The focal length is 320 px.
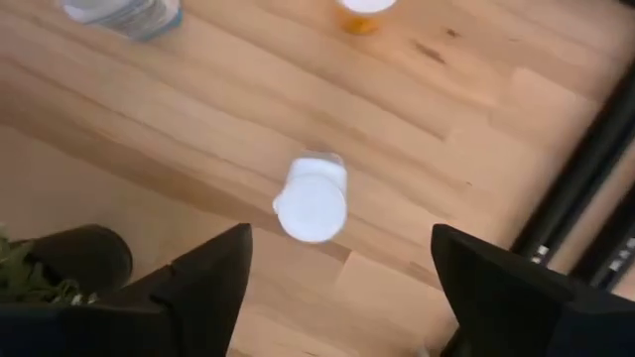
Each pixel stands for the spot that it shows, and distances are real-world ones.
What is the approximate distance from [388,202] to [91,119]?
0.808ft

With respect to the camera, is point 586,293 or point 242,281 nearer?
point 586,293

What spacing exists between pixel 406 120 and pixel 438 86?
0.110ft

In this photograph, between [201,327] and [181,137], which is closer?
[201,327]

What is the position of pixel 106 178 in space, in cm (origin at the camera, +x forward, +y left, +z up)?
(26.5, 17.1, 0.1)

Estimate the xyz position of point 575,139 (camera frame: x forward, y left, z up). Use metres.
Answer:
(0.244, -0.201, 0.031)

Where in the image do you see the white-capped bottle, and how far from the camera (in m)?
(313,199), 0.171 m

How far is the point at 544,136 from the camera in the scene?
244 mm

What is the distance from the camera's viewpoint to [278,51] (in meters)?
0.24

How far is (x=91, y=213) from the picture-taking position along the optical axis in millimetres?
271

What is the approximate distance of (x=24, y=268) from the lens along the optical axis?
0.17 meters

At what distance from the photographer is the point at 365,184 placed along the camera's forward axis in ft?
0.84

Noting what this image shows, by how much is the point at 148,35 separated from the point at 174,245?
16.5cm

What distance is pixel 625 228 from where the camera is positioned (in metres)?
0.24

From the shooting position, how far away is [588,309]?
54mm

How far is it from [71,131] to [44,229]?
0.09 metres

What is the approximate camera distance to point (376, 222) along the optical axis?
10.35 inches

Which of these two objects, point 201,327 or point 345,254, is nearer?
point 201,327
